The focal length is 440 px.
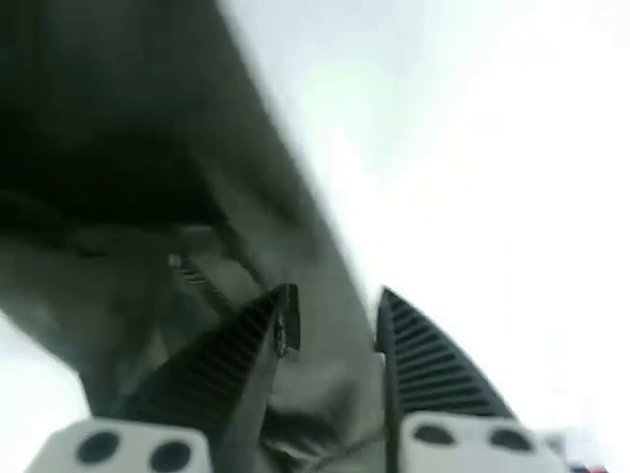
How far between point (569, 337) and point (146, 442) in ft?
0.569

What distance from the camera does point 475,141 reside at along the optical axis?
153 mm

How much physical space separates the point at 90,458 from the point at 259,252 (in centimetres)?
9.1

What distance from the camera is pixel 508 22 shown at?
0.140 meters

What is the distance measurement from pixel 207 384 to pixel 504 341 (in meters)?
0.135

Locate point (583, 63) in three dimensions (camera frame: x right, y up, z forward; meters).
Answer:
(0.085, 0.057, 0.147)

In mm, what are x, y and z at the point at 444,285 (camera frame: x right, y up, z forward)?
(46, -19, 171)

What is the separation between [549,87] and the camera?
14.8 centimetres

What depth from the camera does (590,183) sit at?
16.2 cm

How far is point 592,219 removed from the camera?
6.59 inches

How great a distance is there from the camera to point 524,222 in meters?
0.165

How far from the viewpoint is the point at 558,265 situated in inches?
6.81

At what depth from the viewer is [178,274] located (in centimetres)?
15.3

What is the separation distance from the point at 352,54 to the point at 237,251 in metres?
0.075

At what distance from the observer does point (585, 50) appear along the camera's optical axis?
14.5cm

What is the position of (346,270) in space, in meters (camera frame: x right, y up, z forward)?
(0.008, -0.012, 0.163)

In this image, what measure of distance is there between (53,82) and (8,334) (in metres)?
0.092

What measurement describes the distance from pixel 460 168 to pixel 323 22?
66 millimetres
